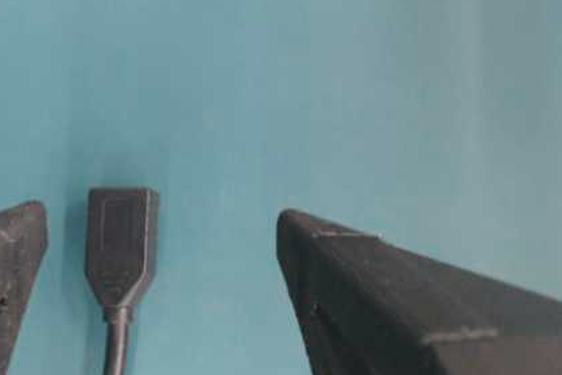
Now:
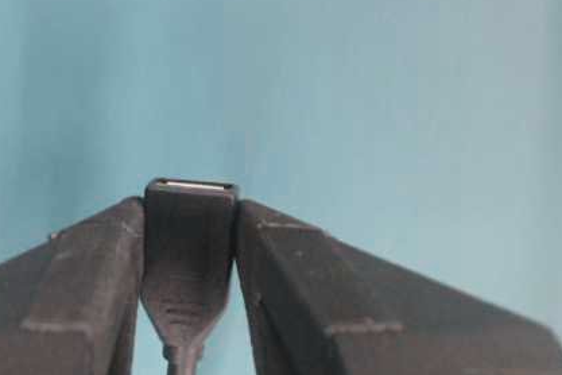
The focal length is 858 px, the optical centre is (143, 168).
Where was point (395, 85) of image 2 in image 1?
[343, 74]
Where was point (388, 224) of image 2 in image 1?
[348, 198]
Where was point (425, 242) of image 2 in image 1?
[383, 213]
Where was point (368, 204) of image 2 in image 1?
[327, 180]
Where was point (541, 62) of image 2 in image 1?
[471, 47]
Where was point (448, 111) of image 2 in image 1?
[392, 94]
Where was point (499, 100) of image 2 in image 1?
[437, 82]
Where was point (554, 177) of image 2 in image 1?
[496, 149]
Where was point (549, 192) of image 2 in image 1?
[492, 162]
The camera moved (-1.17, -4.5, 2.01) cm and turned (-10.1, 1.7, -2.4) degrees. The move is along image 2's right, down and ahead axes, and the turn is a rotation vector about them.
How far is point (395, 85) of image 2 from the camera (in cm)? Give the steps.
Match in image 1: (343, 74)
Lens distortion: small
Without the rotation = (343, 74) rotated by (10.1, -1.7, 2.4) degrees = (330, -74)
Disparity in y = -74 - 85 = -159 px
Pixels from centre = -74 - 168 = -242 px
Depth = (focal length * move down - pixels from centre * move ahead) / disparity = (858 * (-4.5) - (-242) * 2.01) / (-159) = (-3861 - (-486.42)) / (-159) = -3374.58 / (-159) = 21.2 cm
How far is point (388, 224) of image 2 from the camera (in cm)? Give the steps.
Match in image 1: (348, 198)
Lens distortion: small
Without the rotation = (348, 198) rotated by (10.1, -1.7, 2.4) degrees = (325, 54)
Disparity in y = 54 - 224 = -170 px
Pixels from centre = 54 - 168 = -114 px
Depth = (focal length * move down - pixels from centre * move ahead) / disparity = (858 * (-4.5) - (-114) * 2.01) / (-170) = (-3861 - (-229.14)) / (-170) = -3631.86 / (-170) = 21.4 cm
